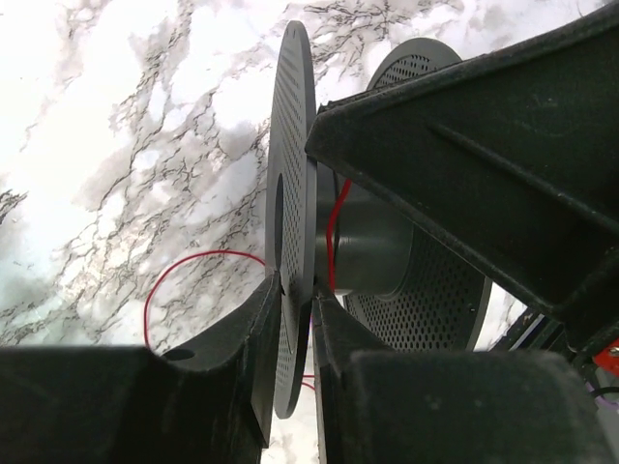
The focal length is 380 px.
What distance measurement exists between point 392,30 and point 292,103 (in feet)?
0.780

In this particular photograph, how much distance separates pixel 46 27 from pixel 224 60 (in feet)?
0.397

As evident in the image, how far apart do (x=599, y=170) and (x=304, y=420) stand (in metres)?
0.311

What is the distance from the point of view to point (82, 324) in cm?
27.4

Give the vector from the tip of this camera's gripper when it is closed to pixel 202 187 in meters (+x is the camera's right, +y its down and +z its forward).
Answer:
(-0.079, -0.057, 0.146)

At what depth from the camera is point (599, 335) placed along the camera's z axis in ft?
0.243

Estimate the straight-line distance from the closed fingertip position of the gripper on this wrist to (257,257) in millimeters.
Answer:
166

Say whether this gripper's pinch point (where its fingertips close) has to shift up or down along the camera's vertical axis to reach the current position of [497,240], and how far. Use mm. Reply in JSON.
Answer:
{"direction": "up", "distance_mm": 18}

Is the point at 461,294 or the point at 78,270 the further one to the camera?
the point at 78,270

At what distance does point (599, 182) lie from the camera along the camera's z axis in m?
0.082

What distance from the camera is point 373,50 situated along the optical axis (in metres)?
0.333

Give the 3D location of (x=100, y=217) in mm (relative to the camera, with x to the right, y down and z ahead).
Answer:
(-155, -14, 275)

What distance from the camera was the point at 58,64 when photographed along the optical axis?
263 mm

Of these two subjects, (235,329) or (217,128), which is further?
(217,128)

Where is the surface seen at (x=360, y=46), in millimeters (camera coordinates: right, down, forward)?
(42, -166, 329)

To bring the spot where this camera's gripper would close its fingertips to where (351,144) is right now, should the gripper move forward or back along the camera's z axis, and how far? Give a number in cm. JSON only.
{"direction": "back", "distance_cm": 4.3}

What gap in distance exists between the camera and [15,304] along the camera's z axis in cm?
26.1

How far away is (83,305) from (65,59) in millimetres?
176

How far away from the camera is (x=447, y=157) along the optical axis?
95 mm

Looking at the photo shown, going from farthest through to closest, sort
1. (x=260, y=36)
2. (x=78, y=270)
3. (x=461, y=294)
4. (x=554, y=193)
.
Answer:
(x=260, y=36) → (x=78, y=270) → (x=461, y=294) → (x=554, y=193)

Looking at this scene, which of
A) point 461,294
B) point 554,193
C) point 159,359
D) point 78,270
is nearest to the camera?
point 159,359

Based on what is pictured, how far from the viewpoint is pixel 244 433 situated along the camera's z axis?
0.234 feet

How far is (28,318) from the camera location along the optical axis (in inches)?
10.39

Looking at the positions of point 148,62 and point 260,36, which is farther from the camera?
point 260,36

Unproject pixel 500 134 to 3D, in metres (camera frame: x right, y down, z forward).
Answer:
(0.044, -0.024, 0.088)

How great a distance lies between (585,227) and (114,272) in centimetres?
28.6

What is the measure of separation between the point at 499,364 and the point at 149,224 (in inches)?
11.35
